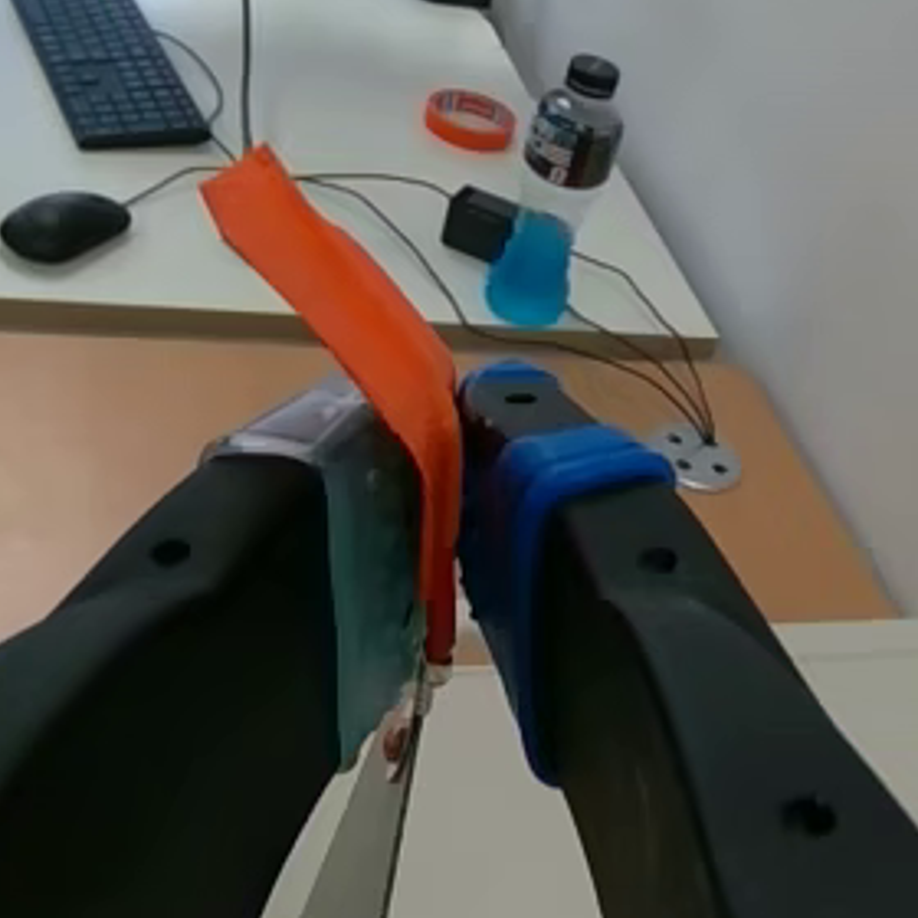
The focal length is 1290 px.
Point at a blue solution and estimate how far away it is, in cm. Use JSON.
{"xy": [532, 277], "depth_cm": 103.4}
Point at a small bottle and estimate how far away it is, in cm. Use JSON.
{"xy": [575, 136], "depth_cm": 94.3}
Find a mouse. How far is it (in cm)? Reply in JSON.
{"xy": [50, 227], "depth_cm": 93.1}
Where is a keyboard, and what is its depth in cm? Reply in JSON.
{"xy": [116, 86], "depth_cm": 112.9}
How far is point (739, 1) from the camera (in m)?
1.135
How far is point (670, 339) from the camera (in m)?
1.085
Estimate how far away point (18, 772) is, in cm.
6.7
